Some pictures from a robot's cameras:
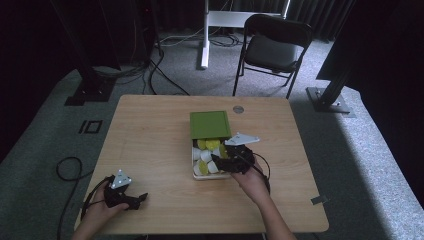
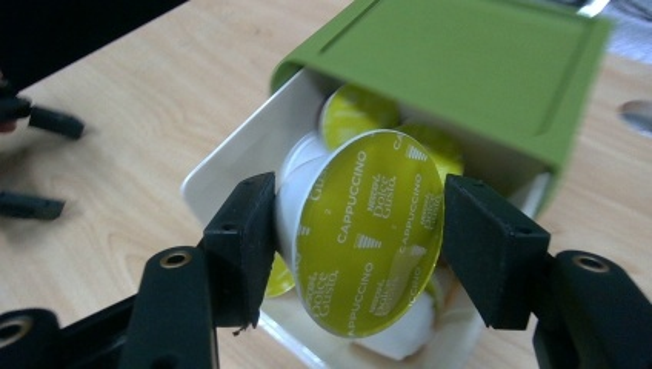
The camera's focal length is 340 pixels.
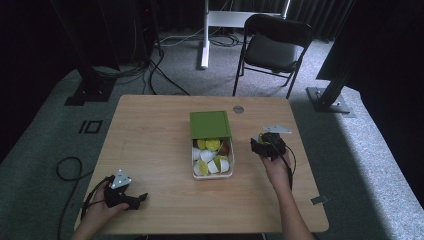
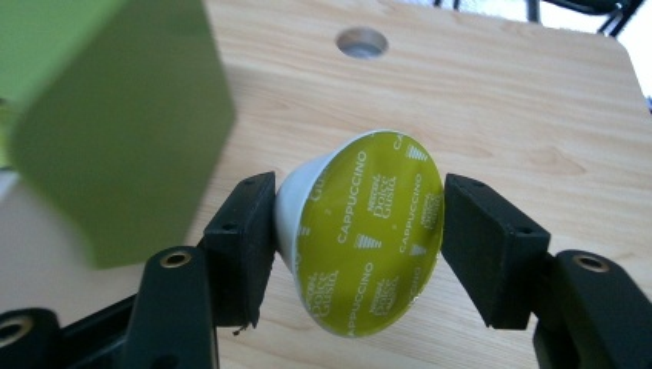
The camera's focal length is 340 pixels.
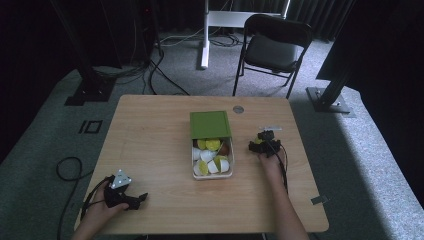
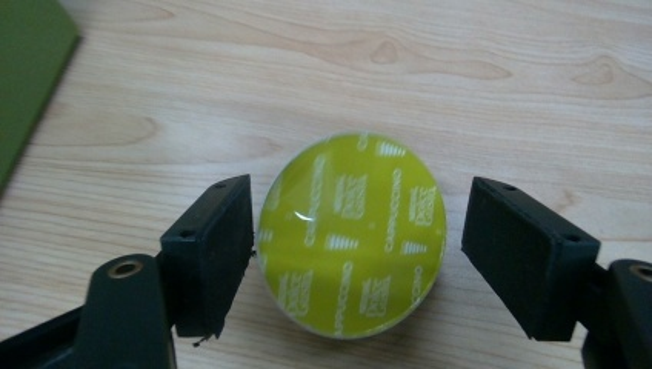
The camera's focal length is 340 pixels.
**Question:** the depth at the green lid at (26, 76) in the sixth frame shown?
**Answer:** Somewhere near 0.128 m.

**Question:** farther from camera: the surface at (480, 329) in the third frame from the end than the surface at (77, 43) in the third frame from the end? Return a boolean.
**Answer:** True

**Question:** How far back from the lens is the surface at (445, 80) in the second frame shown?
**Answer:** Around 0.169 m.

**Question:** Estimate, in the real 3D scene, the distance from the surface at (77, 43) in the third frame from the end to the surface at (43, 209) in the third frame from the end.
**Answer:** Straight line: 0.056 m.

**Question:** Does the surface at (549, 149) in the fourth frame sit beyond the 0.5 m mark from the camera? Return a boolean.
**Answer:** False

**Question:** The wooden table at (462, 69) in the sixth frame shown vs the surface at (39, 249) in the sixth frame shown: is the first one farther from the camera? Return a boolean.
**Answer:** True

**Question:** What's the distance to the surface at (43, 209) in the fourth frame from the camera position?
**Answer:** Close to 0.109 m.

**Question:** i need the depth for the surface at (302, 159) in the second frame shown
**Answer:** Roughly 0.217 m from the viewpoint.

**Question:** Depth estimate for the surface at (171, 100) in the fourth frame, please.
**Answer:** The depth is 0.171 m.

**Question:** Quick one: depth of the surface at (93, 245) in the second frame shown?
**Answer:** About 0.265 m.

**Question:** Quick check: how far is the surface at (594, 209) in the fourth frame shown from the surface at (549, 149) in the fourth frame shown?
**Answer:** Around 0.054 m, point to point.

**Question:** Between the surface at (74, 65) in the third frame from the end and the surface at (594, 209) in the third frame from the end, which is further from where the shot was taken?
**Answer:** I'd go with the surface at (594, 209) in the third frame from the end.

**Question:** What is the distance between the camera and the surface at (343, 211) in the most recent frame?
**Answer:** Roughly 0.094 m from the viewpoint.

